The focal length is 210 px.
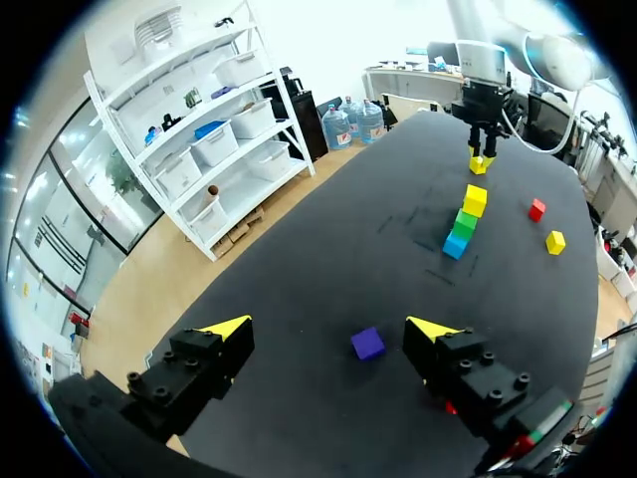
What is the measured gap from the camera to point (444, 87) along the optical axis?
1.98m

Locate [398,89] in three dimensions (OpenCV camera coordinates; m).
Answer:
(1.109, -2.416, 2.491)

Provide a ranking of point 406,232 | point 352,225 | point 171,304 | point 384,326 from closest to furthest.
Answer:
point 384,326 → point 406,232 → point 352,225 → point 171,304

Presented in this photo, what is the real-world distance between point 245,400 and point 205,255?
160.8 centimetres

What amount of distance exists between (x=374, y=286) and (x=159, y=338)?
1768mm

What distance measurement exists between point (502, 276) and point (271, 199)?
1.75m

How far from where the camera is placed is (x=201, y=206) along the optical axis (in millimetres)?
1276

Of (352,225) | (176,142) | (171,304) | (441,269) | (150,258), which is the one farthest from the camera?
(150,258)

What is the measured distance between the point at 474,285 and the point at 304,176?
179.2cm

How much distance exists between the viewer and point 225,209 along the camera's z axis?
1534 millimetres

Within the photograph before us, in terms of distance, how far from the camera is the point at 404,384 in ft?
0.64

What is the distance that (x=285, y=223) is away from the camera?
0.40 metres

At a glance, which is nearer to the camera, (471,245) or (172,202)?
(471,245)

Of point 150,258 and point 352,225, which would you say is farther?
point 150,258

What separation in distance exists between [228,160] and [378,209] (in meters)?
1.24

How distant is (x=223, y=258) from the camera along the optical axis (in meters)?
1.47

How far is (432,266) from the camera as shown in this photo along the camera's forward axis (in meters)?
0.28

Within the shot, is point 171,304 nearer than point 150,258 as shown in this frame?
Yes

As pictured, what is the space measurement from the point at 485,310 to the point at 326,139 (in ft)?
7.06

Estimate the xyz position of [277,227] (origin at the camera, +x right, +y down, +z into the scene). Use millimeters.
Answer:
(-99, -31, 403)

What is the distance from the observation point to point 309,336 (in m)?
0.26

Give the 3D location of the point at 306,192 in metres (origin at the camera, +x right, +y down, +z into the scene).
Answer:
(-0.180, -0.419, 1.695)

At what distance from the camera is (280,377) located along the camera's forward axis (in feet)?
0.76
